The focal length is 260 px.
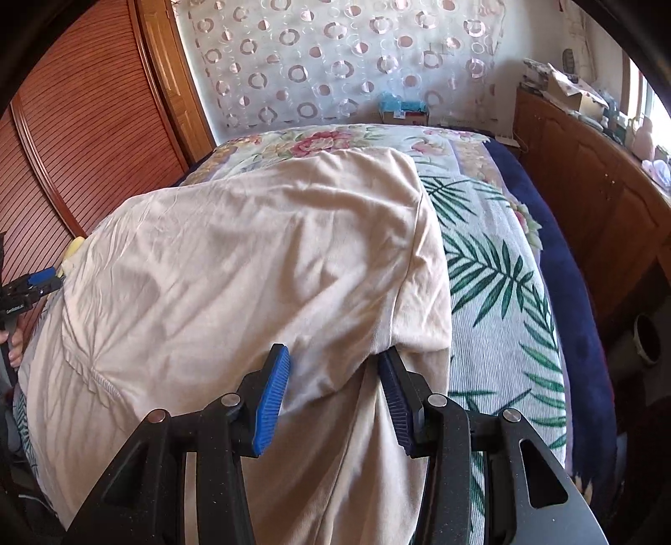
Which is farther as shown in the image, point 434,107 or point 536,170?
point 434,107

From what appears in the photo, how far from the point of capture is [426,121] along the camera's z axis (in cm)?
136.8

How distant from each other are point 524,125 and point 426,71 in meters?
0.731

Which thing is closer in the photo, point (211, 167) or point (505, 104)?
point (211, 167)

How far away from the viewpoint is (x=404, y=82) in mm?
1326

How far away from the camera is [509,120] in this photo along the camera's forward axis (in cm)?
129.2

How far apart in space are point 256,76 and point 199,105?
1.721 feet

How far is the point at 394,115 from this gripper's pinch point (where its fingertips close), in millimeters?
1730

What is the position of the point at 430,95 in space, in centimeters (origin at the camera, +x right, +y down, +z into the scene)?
(64.6, -131.1, 134.7)

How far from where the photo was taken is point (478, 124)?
1.402 metres

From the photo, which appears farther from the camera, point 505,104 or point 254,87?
point 254,87

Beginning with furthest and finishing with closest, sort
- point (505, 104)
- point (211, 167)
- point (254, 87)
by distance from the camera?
1. point (254, 87)
2. point (505, 104)
3. point (211, 167)

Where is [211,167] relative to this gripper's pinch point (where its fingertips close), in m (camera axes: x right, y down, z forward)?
(-0.563, -0.585, 0.877)

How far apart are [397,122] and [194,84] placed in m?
1.598

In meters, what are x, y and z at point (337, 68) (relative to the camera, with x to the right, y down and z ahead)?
(0.018, -1.484, 1.321)

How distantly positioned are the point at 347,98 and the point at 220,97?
100.8 cm

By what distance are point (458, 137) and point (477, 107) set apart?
0.746 m

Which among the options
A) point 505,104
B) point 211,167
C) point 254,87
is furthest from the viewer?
point 254,87

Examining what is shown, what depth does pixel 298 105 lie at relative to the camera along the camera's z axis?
5.200 ft

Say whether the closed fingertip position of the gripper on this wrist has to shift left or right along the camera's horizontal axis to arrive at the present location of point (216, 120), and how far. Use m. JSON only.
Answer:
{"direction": "left", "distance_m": 0.993}

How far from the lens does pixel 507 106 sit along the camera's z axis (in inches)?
47.72

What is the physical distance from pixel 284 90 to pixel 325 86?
0.302 meters

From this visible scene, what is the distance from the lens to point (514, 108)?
1.203 metres

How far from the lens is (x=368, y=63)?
126.3cm

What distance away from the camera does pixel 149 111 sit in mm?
739

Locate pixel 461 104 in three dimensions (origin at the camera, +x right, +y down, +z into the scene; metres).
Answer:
(0.871, -1.268, 1.327)
